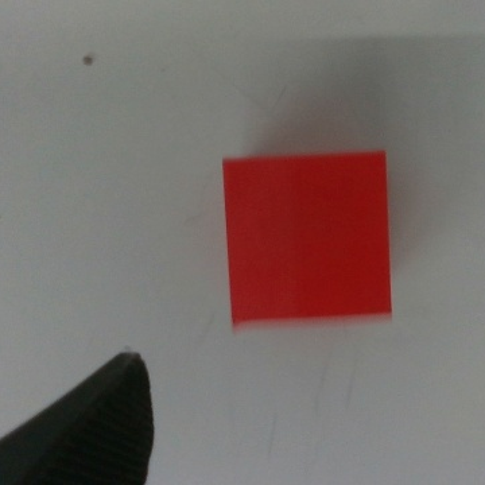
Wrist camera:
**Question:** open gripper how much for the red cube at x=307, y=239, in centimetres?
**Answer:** About 4.7 centimetres

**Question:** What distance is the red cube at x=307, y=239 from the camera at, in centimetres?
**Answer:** About 17.4 centimetres

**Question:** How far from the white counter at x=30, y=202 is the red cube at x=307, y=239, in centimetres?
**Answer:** About 12.0 centimetres

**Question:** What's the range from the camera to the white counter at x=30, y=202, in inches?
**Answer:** About 9.2 inches

